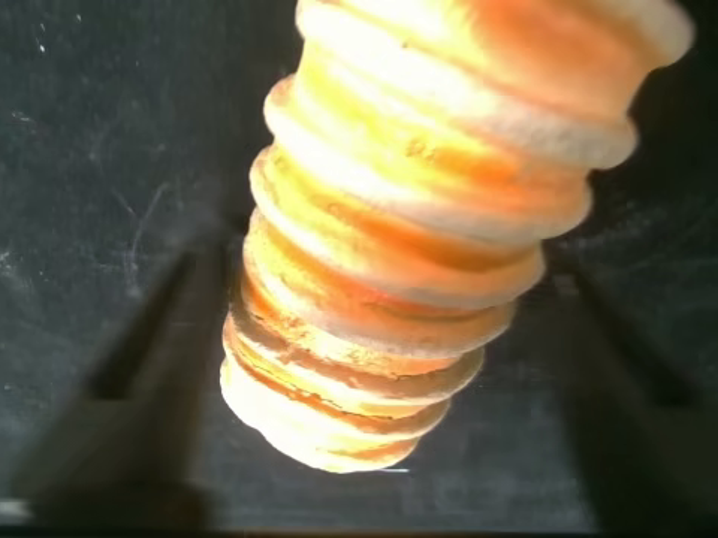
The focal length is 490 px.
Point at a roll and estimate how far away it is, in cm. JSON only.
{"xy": [437, 224], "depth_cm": 7.9}
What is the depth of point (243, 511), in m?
0.256
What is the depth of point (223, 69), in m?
0.099
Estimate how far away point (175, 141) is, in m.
0.111
